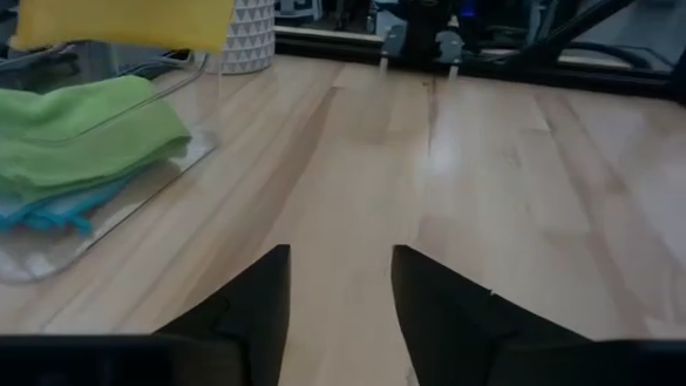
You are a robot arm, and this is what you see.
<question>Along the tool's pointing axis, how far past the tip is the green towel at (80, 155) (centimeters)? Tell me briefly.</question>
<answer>20.1 centimeters forward.</answer>
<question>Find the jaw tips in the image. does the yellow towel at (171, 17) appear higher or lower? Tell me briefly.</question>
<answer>In the image, the yellow towel at (171, 17) appears higher than the jaw tips.</answer>
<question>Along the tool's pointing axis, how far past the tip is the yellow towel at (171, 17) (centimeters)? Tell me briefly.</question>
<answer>20.8 centimeters forward.</answer>
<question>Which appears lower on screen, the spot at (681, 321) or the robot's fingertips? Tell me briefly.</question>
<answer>The spot at (681, 321) is lower in the image.</answer>
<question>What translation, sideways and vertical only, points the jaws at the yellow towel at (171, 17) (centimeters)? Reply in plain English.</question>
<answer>Needs 11.5 centimeters to the left and 8.8 centimeters up to point at the yellow towel at (171, 17).</answer>
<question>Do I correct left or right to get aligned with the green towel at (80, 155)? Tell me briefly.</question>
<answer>Going by the photo, left.</answer>
